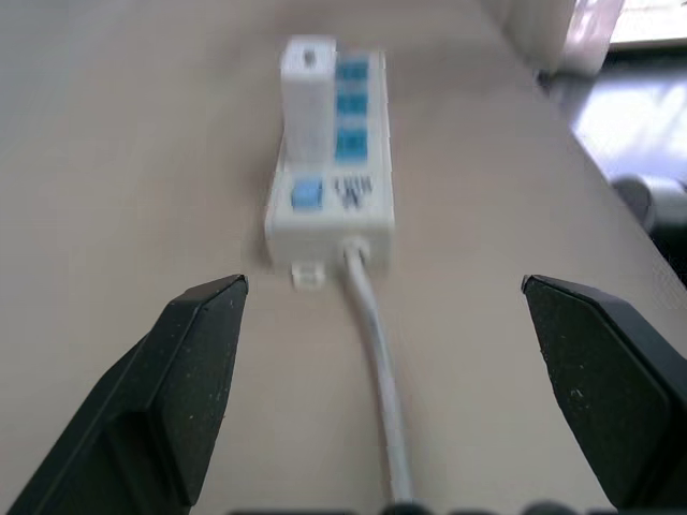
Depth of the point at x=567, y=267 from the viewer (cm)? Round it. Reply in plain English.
From where the picture was taken, the point at x=567, y=267 is about 20 centimetres away.
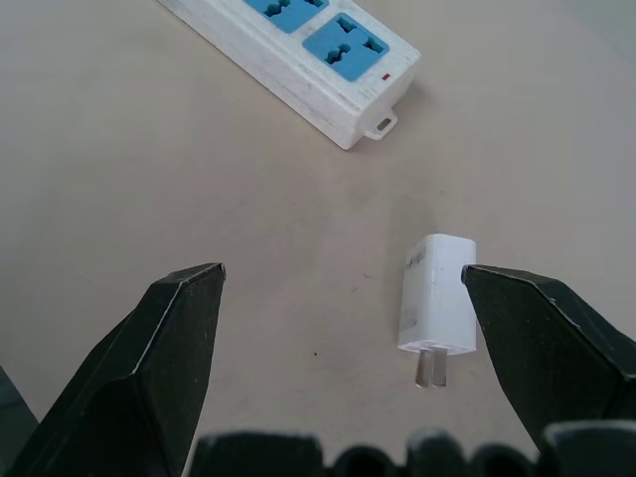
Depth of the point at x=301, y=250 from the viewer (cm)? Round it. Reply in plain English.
From where the picture was taken, the point at x=301, y=250 is about 19 centimetres away.
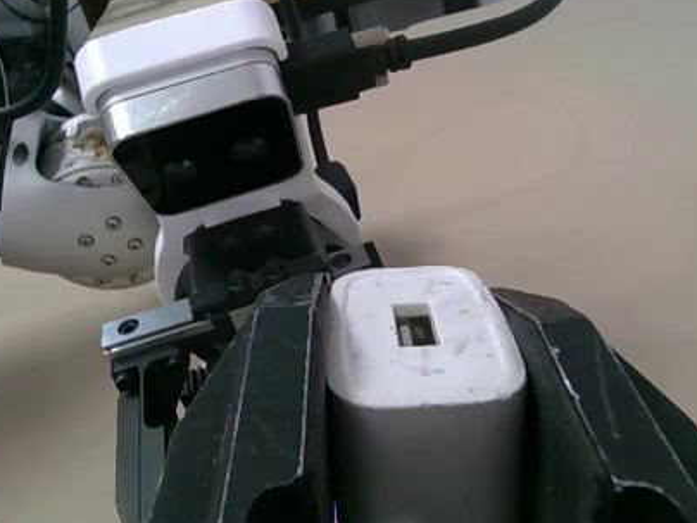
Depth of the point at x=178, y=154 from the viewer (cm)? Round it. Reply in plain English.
From where the picture was taken, the point at x=178, y=154 is about 16 centimetres away.
